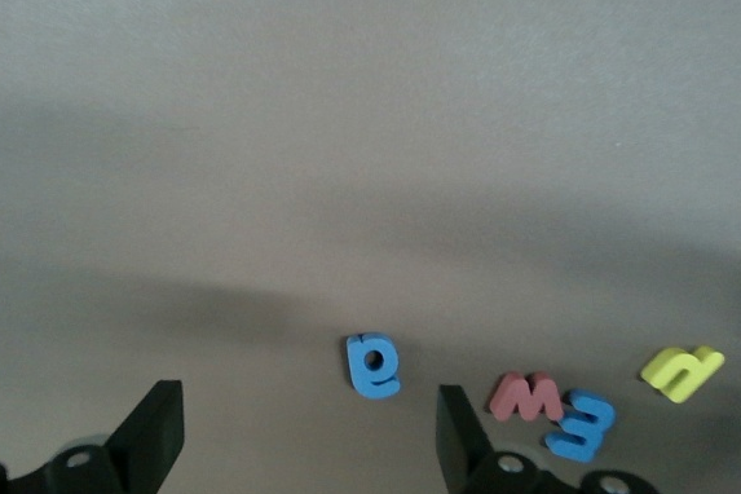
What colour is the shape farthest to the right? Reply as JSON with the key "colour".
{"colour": "yellow"}
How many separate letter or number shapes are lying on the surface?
Four shapes
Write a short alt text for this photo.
Colourful letter shapes on a plain grey surface near a black gripper
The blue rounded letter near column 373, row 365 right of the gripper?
Yes
